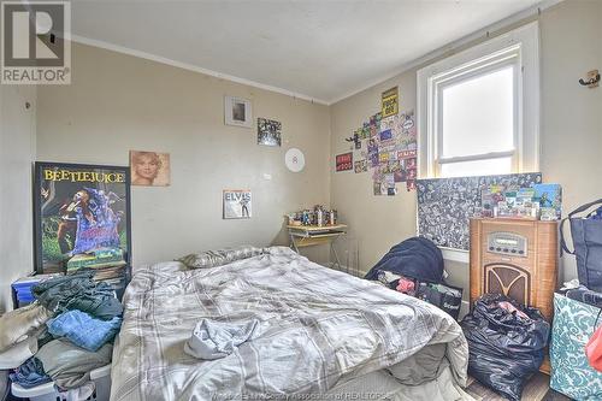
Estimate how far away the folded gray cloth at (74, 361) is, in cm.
119.5
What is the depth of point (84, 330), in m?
1.299
